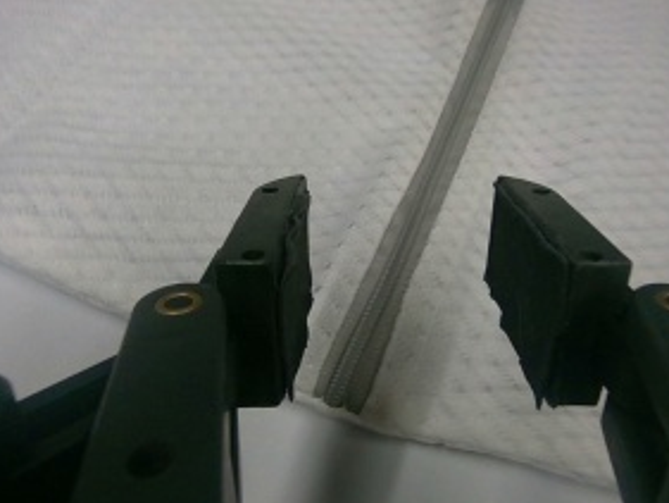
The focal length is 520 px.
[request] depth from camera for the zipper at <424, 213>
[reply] 146 millimeters or so.
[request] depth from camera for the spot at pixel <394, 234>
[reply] 143 millimeters or so.
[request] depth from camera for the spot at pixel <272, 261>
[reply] 78 millimeters or so.
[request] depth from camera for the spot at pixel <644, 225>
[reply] 153 millimeters or so.
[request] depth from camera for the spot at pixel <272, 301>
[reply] 79 millimeters or so.
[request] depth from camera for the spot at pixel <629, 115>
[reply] 172 millimeters or so.
